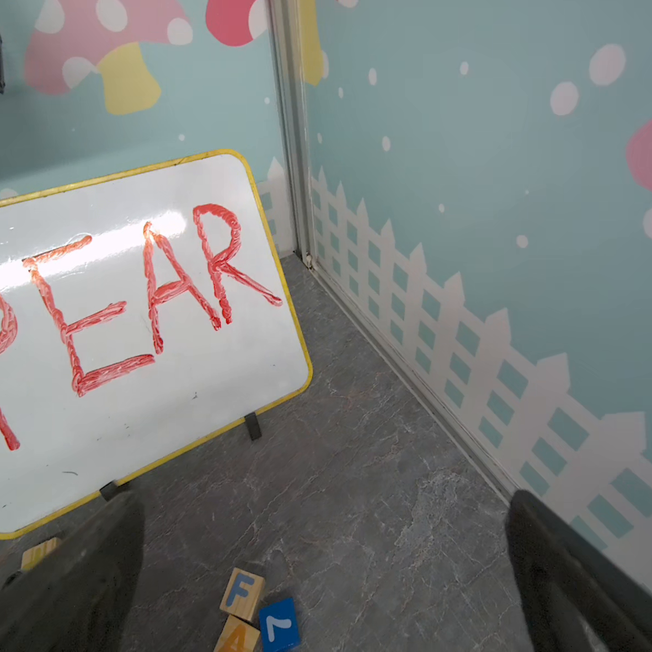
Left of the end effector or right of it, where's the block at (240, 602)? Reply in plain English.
The block at (240, 602) is positioned to the gripper's left.
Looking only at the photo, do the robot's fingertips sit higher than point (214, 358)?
No.
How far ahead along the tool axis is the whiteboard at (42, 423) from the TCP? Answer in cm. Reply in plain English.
To be level with the whiteboard at (42, 423), the gripper must still advance 21.3 cm.
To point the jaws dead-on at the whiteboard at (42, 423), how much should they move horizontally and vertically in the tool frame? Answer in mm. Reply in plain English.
The in-plane displacement from the gripper axis to the whiteboard at (42, 423) amounts to 279 mm left and 165 mm down.
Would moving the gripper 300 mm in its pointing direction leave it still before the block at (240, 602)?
no
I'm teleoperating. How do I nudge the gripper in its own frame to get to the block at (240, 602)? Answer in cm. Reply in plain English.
Using the gripper's own axes, the move from the fingertips to the block at (240, 602) is 7.6 cm left, 26.9 cm down and 12.0 cm forward.
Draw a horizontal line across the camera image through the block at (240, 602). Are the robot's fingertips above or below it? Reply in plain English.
The robot's fingertips appear above the block at (240, 602) in the camera image.
